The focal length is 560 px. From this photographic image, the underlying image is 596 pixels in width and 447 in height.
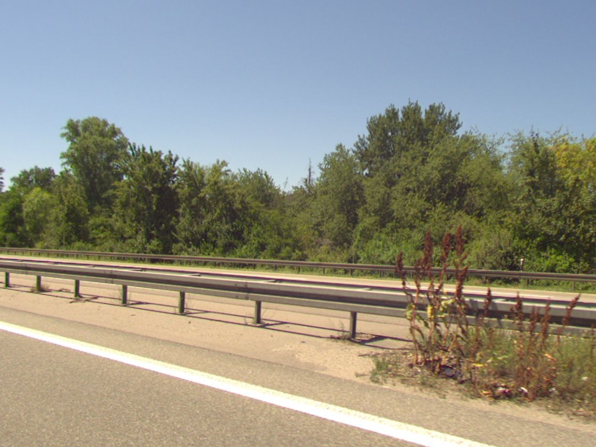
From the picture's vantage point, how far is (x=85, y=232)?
62280 mm

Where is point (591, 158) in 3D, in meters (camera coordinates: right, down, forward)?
(13.73, -2.97, 25.84)

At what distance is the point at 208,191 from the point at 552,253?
26410 millimetres

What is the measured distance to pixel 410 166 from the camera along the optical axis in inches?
2182

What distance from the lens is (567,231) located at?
26.7 meters

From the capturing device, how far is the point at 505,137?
165 ft

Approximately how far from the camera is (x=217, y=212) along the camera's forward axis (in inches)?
1707

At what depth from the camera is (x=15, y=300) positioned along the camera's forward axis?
12.5m

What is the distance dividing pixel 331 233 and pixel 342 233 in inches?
70.1

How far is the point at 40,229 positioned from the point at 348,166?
139ft

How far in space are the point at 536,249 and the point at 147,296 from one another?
68.7ft

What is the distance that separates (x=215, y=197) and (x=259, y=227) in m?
5.20

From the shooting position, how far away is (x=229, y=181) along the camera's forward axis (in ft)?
163

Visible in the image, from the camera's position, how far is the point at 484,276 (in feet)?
91.7

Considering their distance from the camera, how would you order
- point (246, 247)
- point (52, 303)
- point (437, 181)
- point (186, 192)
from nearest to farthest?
point (52, 303), point (246, 247), point (186, 192), point (437, 181)

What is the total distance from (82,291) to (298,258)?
80.6 feet

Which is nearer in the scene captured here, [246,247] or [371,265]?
[371,265]

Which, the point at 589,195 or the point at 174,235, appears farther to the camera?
the point at 174,235

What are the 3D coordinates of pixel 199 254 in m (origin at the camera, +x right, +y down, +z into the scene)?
(-7.84, 2.40, 44.55)

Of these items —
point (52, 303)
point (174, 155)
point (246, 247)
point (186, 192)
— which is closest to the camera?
point (52, 303)

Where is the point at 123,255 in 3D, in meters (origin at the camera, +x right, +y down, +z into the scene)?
(-14.72, 2.65, 47.13)

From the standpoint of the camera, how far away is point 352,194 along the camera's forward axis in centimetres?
6321

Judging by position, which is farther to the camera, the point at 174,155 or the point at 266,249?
the point at 174,155
